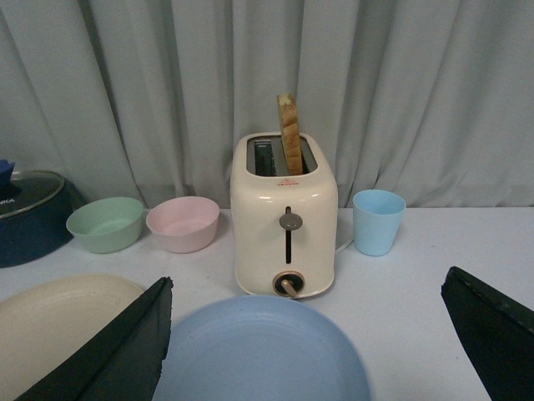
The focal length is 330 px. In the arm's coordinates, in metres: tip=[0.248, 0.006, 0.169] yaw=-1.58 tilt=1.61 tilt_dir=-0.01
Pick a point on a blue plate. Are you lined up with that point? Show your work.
Blue plate: pixel (263, 351)
Where the gripper would land if lowered straight down: below the image
Gap right in the image ≈ -0.020 m
Gap up in the image ≈ 0.169 m
Image right, in the arm's axes = (cos(yaw), sin(yaw)) = (cos(-1.58), sin(-1.58)) = (-0.009, -1.000)
Image up, in the arm's axes = (-sin(yaw), cos(yaw)) = (1.000, -0.009)
Move = gap right · image right + gap up · image up = -0.020 · (-0.009, -1.000) + 0.169 · (1.000, -0.009) = (0.169, 0.018) m
New position = tip + move = (0.248, 0.006) + (0.169, 0.018) = (0.417, 0.024) m
Length of the move = √(0.169² + 0.018²) = 0.170 m
Lined up (within 0.02 m)? 0.170 ≥ 0.02, so no
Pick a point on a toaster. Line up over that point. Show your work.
Toaster: pixel (286, 225)
Where the gripper would land if lowered straight down: below the image
Gap right in the image ≈ 0.009 m
Gap up in the image ≈ 0.217 m
Image right, in the arm's axes = (cos(yaw), sin(yaw)) = (cos(-1.58), sin(-1.58)) = (-0.009, -1.000)
Image up, in the arm's axes = (-sin(yaw), cos(yaw)) = (1.000, -0.009)
Move = gap right · image right + gap up · image up = 0.009 · (-0.009, -1.000) + 0.217 · (1.000, -0.009) = (0.217, -0.011) m
New position = tip + move = (0.248, 0.006) + (0.217, -0.011) = (0.465, -0.005) m
Length of the move = √(0.217² + (-0.011)²) = 0.217 m
Lined up to begin with (within 0.02 m)? 0.217 ≥ 0.02, so no
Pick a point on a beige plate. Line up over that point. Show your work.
Beige plate: pixel (58, 322)
Where the gripper would land if lowered straight down: below the image
Gap right in the image ≈ -0.269 m
Gap up in the image ≈ 0.211 m
Image right, in the arm's axes = (cos(yaw), sin(yaw)) = (cos(-1.58), sin(-1.58)) = (-0.009, -1.000)
Image up, in the arm's axes = (-sin(yaw), cos(yaw)) = (1.000, -0.009)
Move = gap right · image right + gap up · image up = -0.269 · (-0.009, -1.000) + 0.211 · (1.000, -0.009) = (0.213, 0.267) m
New position = tip + move = (0.248, 0.006) + (0.213, 0.267) = (0.461, 0.273) m
Length of the move = √(0.213² + 0.267²) = 0.342 m
Lined up to begin with (within 0.02 m)? 0.342 ≥ 0.02, so no
